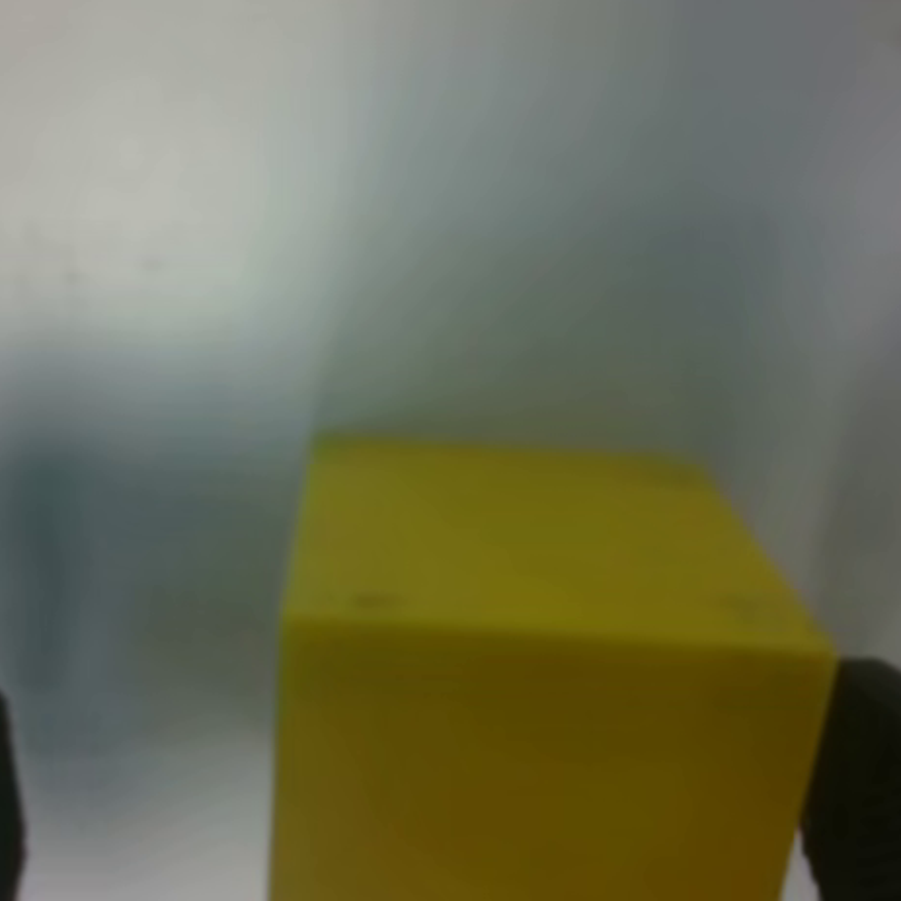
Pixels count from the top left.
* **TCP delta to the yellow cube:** Right 0.011m; up 0.019m; back 0.016m.
